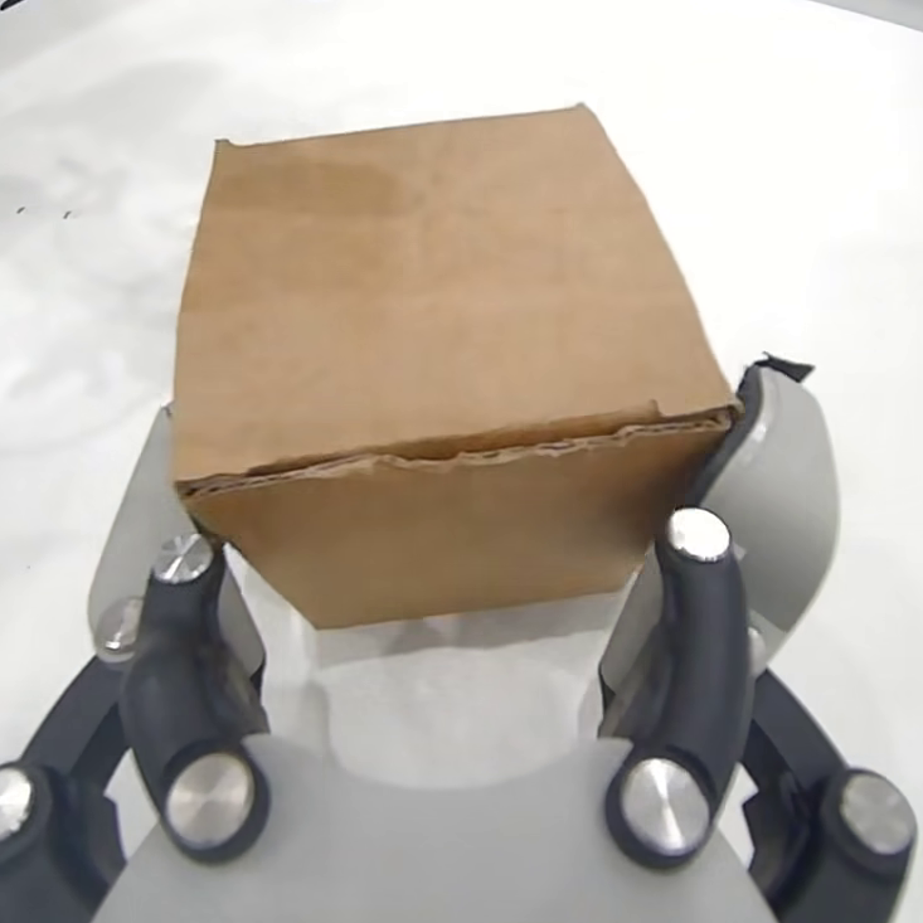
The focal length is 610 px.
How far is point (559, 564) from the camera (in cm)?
12.5
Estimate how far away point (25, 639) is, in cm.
16.1
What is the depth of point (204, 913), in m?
0.054
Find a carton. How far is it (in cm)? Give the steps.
Location: (432, 302)
Edges: (174, 395), (708, 341)
Size in the image = √((708 − 174)² + (395 − 341)²) = 537 px
Physical size ≈ 7.9 cm
Distance = focal length × physical size ÷ size in the image = 610 × 7.9 ÷ 537 = 9.0 cm
